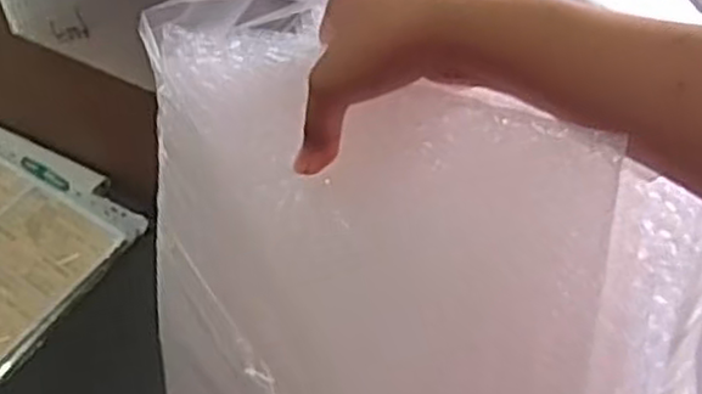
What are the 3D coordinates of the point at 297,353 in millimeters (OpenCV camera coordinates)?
(-24, 70, 402)

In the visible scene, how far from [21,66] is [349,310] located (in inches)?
30.02

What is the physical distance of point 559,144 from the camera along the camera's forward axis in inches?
12.57

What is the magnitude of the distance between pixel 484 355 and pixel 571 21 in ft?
0.466

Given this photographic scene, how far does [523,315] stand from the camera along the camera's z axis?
0.345 m

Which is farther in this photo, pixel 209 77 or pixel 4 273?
pixel 4 273

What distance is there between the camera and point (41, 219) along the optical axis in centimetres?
101.0

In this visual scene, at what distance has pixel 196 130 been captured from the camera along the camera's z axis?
433 mm

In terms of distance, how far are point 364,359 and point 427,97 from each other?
11.7cm

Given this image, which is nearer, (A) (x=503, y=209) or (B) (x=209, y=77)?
(A) (x=503, y=209)

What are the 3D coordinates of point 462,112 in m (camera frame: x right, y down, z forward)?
(0.046, -0.035, 0.351)

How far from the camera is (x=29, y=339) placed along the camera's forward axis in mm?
923

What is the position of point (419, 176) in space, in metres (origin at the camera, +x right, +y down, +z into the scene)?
(0.029, -0.009, 0.367)

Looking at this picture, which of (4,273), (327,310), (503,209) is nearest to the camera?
(503,209)

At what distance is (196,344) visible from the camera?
1.480 ft

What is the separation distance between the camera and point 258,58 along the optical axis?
0.417 m

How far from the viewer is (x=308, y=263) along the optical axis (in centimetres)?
40.4

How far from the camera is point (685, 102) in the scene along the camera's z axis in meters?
0.280

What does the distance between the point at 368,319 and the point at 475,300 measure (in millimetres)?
52

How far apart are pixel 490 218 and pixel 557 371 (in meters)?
0.064

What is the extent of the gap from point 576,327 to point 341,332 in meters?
0.107

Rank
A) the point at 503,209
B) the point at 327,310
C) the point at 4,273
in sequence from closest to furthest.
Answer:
the point at 503,209
the point at 327,310
the point at 4,273
